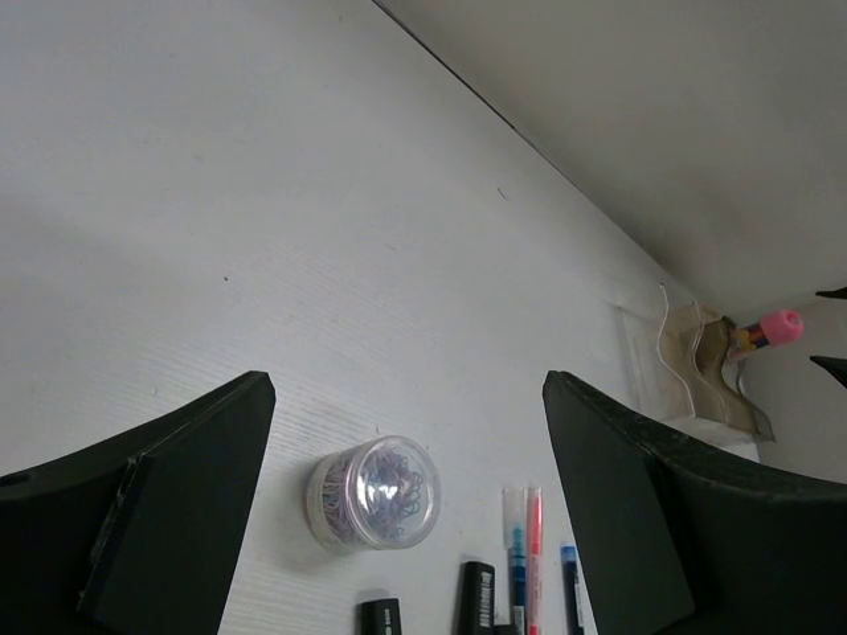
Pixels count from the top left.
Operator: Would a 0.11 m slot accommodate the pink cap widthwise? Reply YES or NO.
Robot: YES
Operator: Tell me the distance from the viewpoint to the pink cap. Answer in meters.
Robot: 0.656
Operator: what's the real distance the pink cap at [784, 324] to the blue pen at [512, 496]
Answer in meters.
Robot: 0.485
